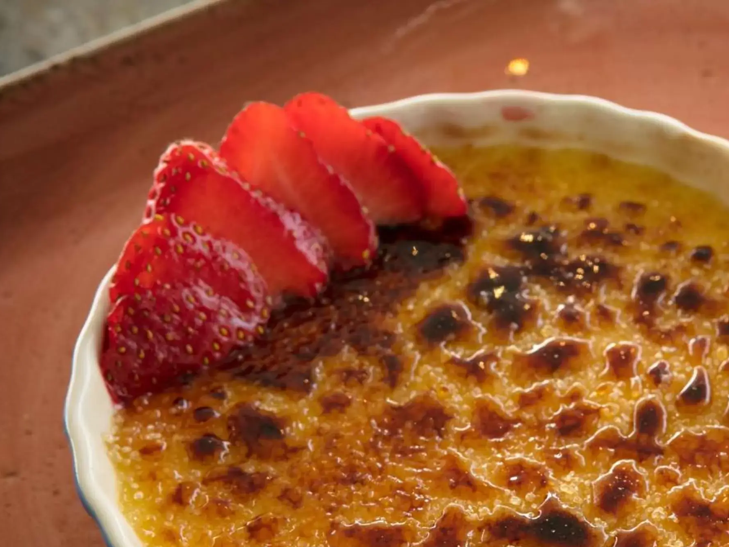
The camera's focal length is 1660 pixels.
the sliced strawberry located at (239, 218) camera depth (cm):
25.4
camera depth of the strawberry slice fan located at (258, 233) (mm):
257
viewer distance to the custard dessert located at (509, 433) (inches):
9.9
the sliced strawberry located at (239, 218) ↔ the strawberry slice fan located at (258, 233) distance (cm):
0.4
